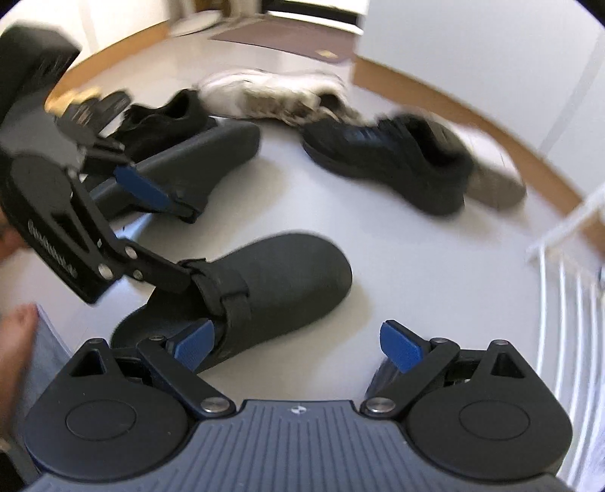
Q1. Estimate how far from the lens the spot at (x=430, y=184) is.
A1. approx. 36.8 cm

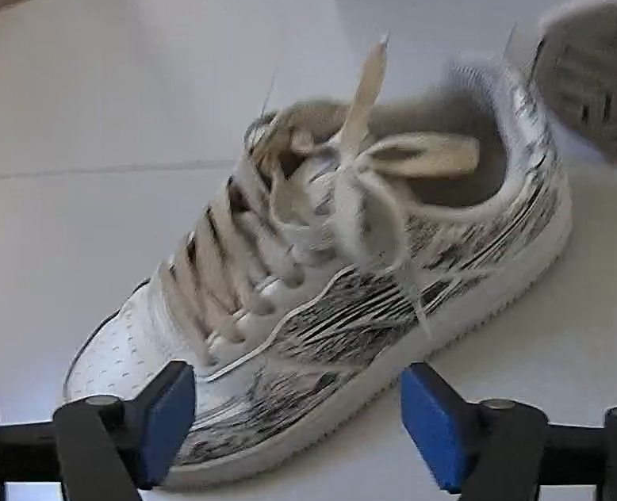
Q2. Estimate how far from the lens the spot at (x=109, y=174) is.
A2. approx. 44.6 cm

